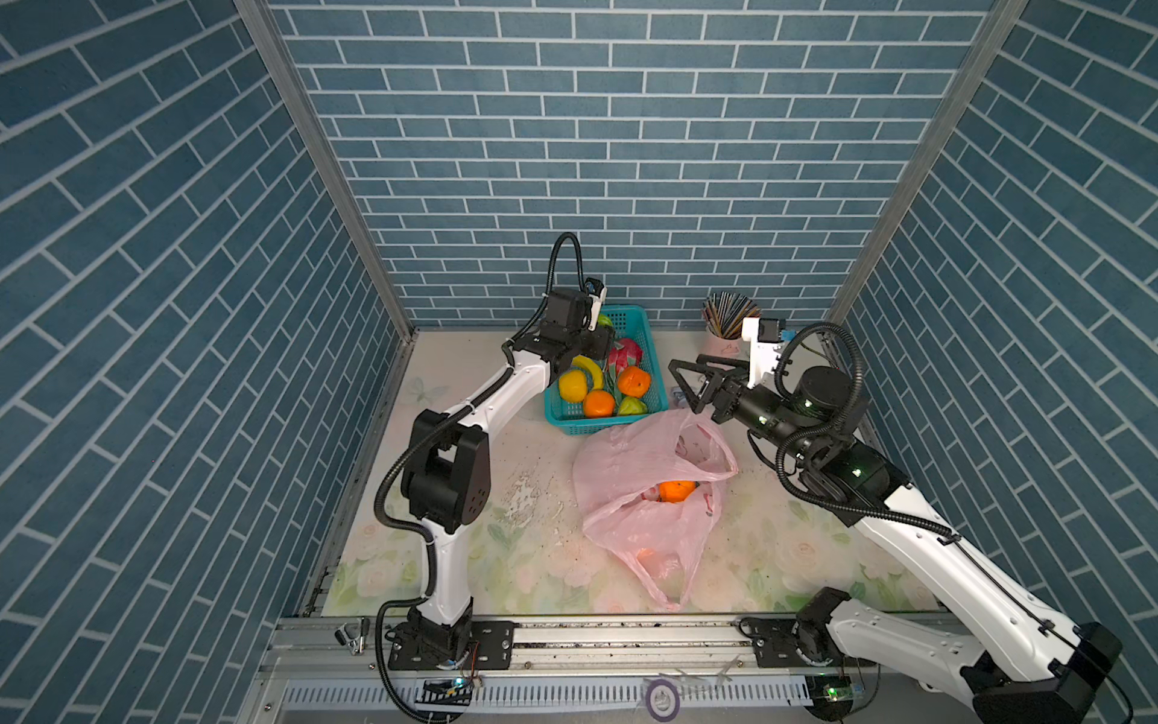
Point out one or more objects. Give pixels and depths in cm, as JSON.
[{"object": "orange tangerine fruit", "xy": [598, 403], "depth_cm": 103.6}, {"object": "aluminium base rail", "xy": [663, 657], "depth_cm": 74.7}]
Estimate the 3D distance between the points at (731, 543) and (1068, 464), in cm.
51.7
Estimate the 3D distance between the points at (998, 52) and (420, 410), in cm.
131.2
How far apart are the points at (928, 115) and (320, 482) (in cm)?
138.7
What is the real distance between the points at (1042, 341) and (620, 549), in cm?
73.0
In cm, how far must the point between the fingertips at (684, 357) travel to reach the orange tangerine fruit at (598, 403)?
42.8
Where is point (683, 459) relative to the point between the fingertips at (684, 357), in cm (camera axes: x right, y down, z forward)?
1.5, 16.6, 9.7
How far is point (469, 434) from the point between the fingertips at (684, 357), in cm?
31.3
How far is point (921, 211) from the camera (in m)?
0.923
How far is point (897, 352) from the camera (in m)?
0.989
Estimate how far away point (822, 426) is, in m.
0.489
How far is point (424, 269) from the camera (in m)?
1.122
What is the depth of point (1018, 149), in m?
0.706
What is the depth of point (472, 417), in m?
0.547
